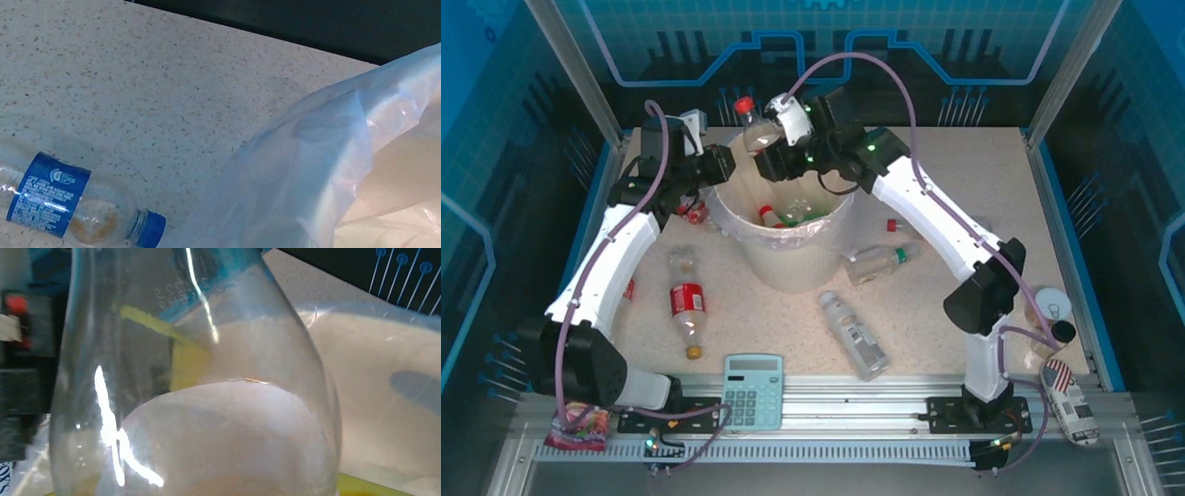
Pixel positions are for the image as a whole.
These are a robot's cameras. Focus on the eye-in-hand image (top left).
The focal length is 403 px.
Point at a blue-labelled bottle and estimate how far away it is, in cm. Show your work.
Location: (50, 202)
Endpoints: (45, 231), (65, 164)
Span in pixels = sqrt((65 - 45)^2 + (231 - 164)^2) = 70 px
Physical span ≈ 5.2 cm
Distance from the camera = focal length * physical span / span in pixels = 403 * 5.2 / 70 = 29.9 cm
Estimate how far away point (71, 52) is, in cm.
40.5
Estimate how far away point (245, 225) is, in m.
0.10
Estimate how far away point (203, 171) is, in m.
0.41
